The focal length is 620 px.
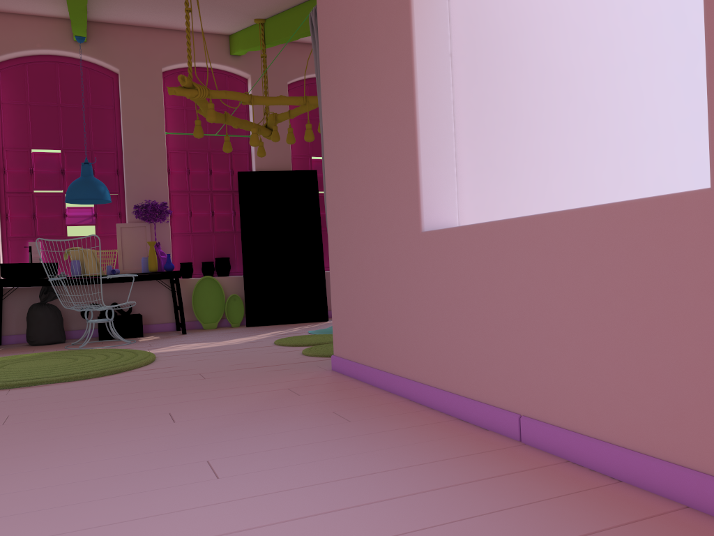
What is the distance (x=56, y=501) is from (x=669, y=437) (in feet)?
6.65

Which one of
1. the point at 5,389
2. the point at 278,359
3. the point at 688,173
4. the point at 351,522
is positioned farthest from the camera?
the point at 278,359

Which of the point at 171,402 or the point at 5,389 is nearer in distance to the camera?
the point at 171,402

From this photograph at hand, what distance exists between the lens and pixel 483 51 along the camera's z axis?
352 centimetres

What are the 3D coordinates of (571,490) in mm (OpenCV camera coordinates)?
(694, 698, 2001)

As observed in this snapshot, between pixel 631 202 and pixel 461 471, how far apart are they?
1.09 meters

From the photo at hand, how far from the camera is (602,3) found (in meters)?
3.87

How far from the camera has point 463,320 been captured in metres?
2.94

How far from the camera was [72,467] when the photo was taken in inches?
98.9

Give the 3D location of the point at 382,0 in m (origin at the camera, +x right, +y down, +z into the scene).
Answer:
(0.15, -1.58, 3.55)

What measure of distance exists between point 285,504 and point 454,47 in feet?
8.51

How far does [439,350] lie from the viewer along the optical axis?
10.3ft

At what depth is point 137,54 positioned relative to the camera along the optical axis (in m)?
8.31

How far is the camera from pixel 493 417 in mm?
2722

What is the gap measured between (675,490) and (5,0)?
770 centimetres

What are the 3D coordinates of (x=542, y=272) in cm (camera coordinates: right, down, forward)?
(72, -1, 240)

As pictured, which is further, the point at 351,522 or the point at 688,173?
the point at 688,173

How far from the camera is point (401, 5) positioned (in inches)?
131

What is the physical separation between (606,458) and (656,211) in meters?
0.86

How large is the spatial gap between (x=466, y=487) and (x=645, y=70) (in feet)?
10.4

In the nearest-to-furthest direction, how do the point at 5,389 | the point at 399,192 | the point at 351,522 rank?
the point at 351,522 → the point at 399,192 → the point at 5,389

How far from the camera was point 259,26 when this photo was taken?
729 centimetres

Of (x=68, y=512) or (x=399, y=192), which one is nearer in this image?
(x=68, y=512)
